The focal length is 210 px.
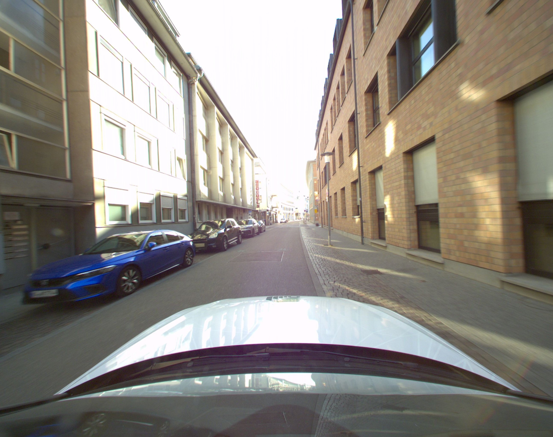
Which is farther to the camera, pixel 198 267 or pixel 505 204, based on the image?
pixel 198 267

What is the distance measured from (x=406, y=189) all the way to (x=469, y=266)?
9.97 ft

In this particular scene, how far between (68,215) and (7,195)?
2207 millimetres

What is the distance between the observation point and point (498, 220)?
12.7 feet

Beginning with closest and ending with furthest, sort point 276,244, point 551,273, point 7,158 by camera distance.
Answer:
1. point 551,273
2. point 7,158
3. point 276,244

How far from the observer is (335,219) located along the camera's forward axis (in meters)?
18.8

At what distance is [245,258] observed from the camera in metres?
8.16

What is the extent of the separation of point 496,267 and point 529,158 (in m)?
1.99

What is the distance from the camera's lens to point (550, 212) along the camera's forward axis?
3.36 meters

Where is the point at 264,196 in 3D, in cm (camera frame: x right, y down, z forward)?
(-364, -473, 4682)

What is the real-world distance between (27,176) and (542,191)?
11962mm

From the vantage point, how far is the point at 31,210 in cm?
608

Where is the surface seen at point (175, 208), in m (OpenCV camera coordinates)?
(-6.20, -0.50, 12.21)

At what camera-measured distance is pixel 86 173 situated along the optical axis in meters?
7.26

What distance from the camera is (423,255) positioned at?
5.91 m

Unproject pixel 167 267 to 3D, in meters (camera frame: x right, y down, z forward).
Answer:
(-3.34, 1.47, 6.11)

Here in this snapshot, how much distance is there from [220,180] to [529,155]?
20.2 meters

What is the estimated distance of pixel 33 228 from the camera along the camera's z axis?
20.1 ft

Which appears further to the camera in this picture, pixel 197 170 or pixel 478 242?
pixel 197 170

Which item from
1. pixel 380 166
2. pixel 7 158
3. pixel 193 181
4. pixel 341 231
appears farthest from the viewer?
pixel 341 231

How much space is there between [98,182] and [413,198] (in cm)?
1096

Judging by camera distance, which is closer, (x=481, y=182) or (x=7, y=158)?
(x=481, y=182)

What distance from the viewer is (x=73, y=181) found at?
7223mm
